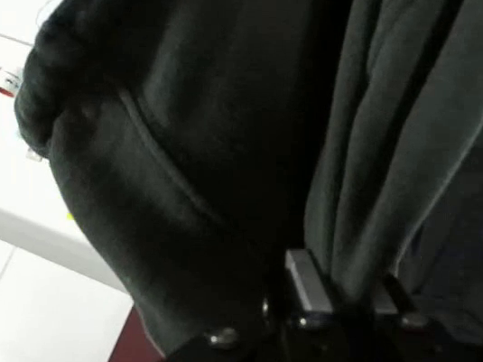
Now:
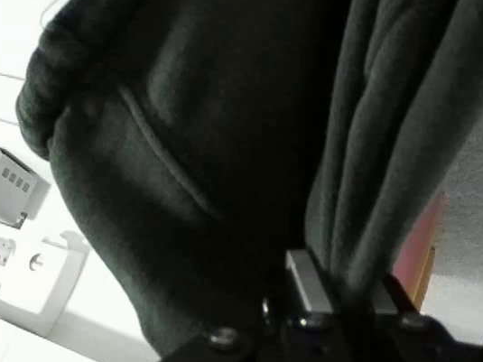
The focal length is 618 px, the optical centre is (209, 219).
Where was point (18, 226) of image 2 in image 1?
out of view
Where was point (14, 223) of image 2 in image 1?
out of view
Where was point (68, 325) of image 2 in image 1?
out of view
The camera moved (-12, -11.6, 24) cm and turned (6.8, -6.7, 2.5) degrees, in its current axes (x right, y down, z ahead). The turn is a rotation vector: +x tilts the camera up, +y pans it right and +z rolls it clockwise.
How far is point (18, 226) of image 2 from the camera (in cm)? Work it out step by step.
Match in image 1: out of view, so can't triangulate
Depth by eye ≈ 282.8 cm
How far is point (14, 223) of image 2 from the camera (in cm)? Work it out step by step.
Match in image 1: out of view, so can't triangulate
Depth by eye ≈ 275.9 cm
